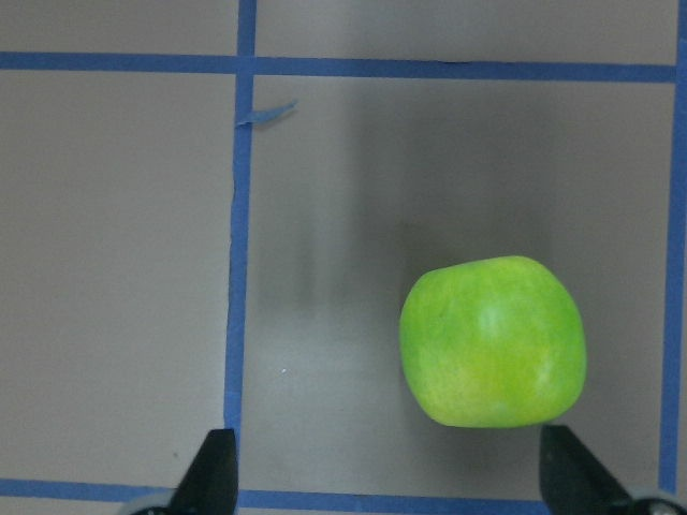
(1) Is the green apple at (495, 340) in front of the surface at (507, 82), as seen from the camera? Write 1 for yes and 0 for no.
Solution: 1
(2) In this picture, how far from the camera is the surface at (515, 103)? Report lengths in centimeters.
Solution: It's 26.9 centimetres away.
(3) What's the z-distance of the surface at (405, 47) from the camera? Report lengths in centimeters.
Solution: It's roughly 27.0 centimetres from the lens.
(4) Estimate the distance between the camera and the surface at (361, 282). Report lengths in centimeters.
Solution: The surface at (361, 282) sits about 27.3 centimetres away.
(5) From the camera, how far is the surface at (262, 366)? Report lengths in centimeters.
Solution: 27.5 centimetres.
(6) From the camera, how far is the surface at (622, 30)? Report lengths in centimeters.
Solution: It's 26.8 centimetres away.
(7) Distance of the surface at (390, 63) from the lens? Report lengths in centimeters.
Solution: Looks like 27.0 centimetres.
(8) Estimate the real-world distance between the surface at (390, 63) and the green apple at (495, 340). Report lengths in centimeters.
Solution: Looks like 16.0 centimetres.
